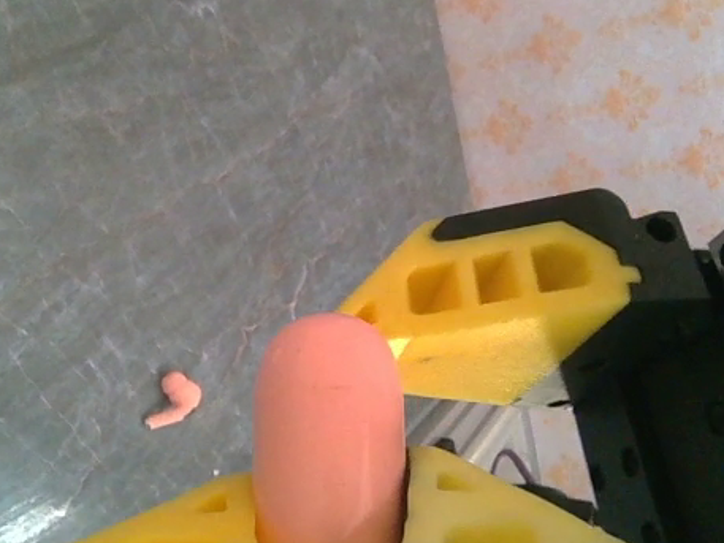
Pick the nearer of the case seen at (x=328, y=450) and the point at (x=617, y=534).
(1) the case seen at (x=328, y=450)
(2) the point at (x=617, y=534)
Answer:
1
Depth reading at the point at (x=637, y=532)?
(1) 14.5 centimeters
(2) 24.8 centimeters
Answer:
1
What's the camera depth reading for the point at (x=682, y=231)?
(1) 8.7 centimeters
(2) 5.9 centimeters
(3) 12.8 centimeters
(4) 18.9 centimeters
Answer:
3
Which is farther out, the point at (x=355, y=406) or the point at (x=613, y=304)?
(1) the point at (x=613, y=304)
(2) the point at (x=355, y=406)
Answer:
1
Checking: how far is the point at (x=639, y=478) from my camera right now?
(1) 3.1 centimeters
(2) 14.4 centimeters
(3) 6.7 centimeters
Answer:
2
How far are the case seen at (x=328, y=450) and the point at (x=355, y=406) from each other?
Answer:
0.7 centimeters.
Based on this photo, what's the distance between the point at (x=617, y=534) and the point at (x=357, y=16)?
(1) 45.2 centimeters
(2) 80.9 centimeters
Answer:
1
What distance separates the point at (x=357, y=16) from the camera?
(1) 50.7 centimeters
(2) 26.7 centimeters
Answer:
1
